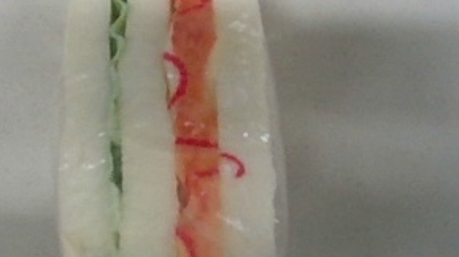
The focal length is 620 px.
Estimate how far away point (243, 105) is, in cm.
14.7
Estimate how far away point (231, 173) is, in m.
0.14
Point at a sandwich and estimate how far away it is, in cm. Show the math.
Location: (169, 181)
Edges: (57, 176), (281, 169)
Span in pixels = sqrt((281 - 57)**2 + (176 - 169)**2) = 224 px
True span ~ 5.2 cm
Distance from the camera = focal length * true span / span in pixels = 620 * 5.2 / 224 = 14.4 cm
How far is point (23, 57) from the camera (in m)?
0.20
